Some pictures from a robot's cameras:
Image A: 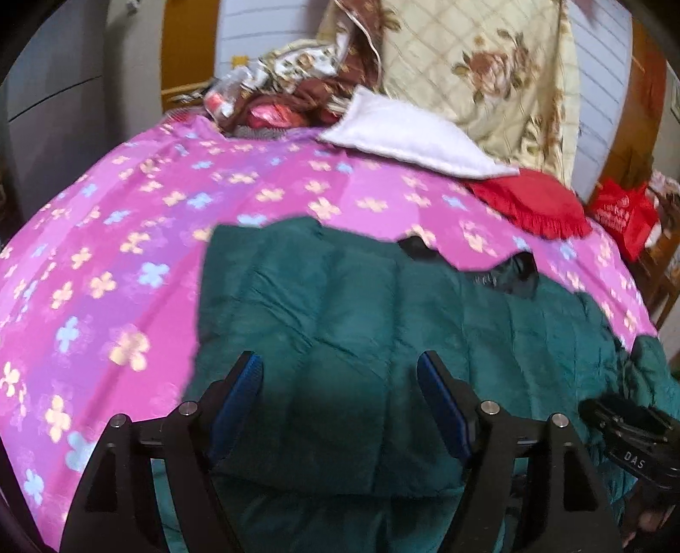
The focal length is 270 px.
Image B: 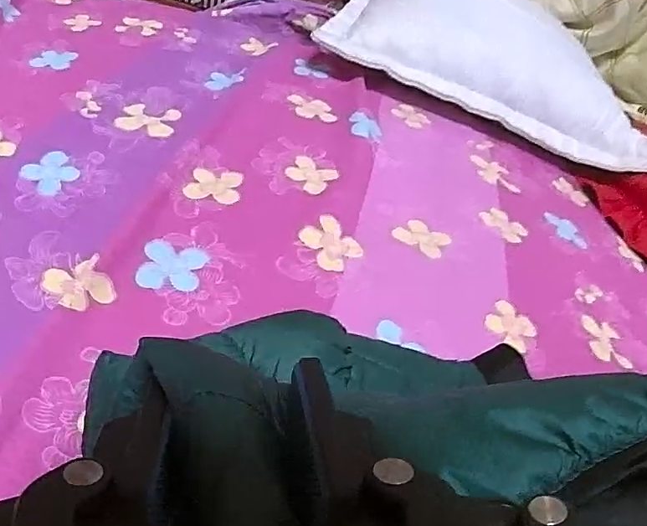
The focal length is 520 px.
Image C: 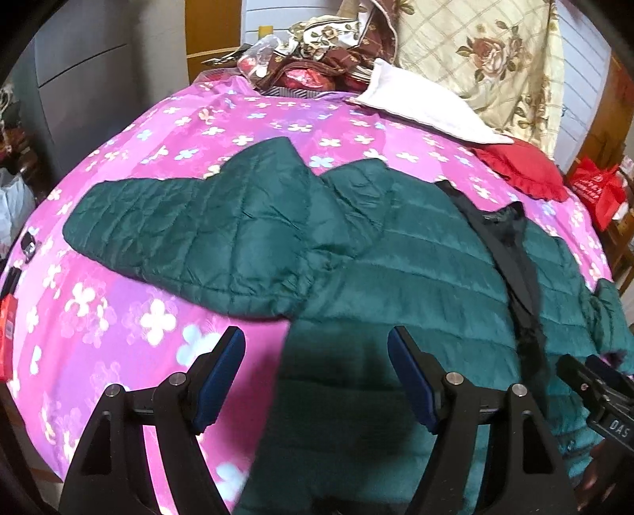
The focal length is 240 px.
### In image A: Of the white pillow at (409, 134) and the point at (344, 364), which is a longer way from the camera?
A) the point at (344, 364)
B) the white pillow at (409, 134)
B) the white pillow at (409, 134)

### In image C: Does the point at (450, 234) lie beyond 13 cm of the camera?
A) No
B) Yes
B) Yes

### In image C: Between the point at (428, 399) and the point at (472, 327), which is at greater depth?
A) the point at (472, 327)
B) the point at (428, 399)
A) the point at (472, 327)

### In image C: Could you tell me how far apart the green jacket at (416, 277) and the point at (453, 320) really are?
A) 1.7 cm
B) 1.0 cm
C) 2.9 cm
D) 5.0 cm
D) 5.0 cm

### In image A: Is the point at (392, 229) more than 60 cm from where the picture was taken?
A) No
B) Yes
A) No

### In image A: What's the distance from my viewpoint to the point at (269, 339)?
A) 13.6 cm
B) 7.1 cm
A) 13.6 cm

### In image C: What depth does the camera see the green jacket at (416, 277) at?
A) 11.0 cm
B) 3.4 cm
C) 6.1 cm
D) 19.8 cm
D) 19.8 cm

